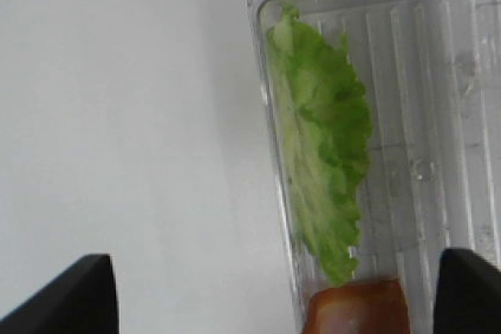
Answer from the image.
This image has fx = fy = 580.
In image space from the wrist cam, does the gripper go up or down toward the bacon strip at column 356, row 331?
Shift down, then it points at the bacon strip at column 356, row 331.

to point at the green lettuce leaf at column 325, row 126 how must the gripper move in left right and up down
Report lengths in millimetres.
That's 18 mm right and 9 mm up.

Does reaching the bacon strip at column 356, row 331 mean moving the hand left or right?
Easy: right.

